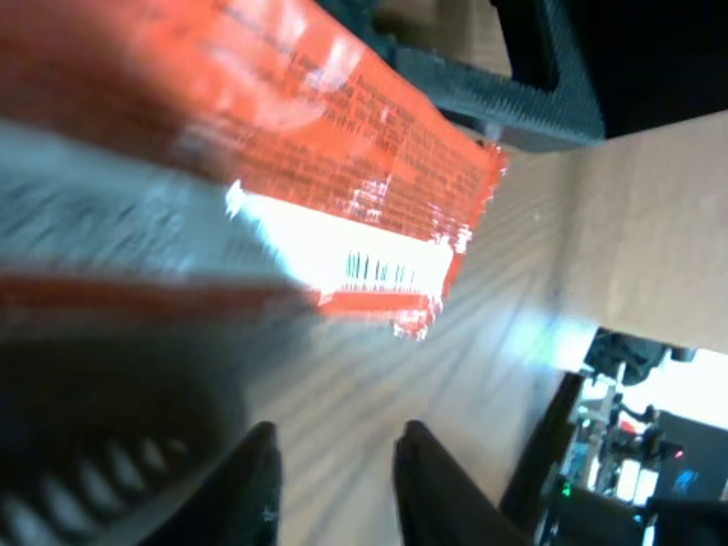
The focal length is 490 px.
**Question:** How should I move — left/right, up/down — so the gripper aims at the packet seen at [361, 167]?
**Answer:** 0.6 cm to the right / 4.7 cm up

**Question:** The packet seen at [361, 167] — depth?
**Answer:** 10.1 cm

